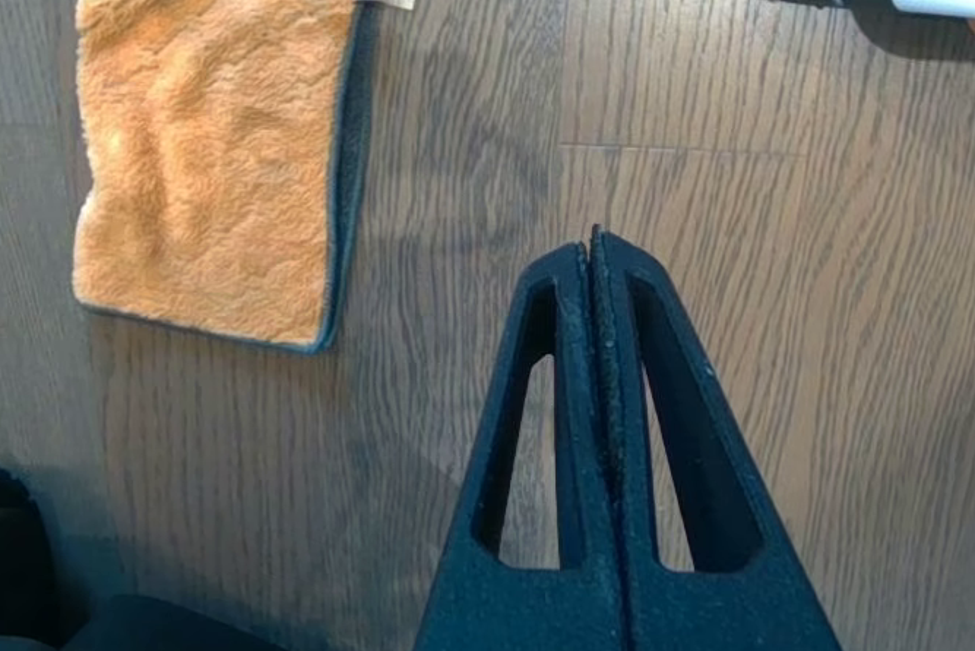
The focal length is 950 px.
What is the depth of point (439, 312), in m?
0.504
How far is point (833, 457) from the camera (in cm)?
53.2
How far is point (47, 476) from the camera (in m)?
0.548
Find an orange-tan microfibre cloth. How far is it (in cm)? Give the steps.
Pixel: (221, 21)
Edge pixels: (78, 72), (368, 110)
Size in pixels = √((368 - 78)² + (110 - 72)²) = 292 px
Physical size ≈ 13.9 cm
Depth = focal length · physical size / size in pixels = 950 · 13.9 / 292 = 45.2 cm
